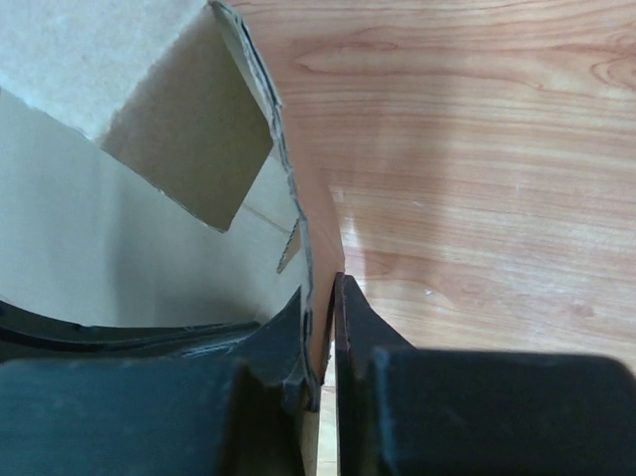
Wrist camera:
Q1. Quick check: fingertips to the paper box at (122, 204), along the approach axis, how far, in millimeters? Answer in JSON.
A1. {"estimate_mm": 81}

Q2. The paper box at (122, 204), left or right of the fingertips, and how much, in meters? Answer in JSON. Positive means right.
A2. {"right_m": -0.107}

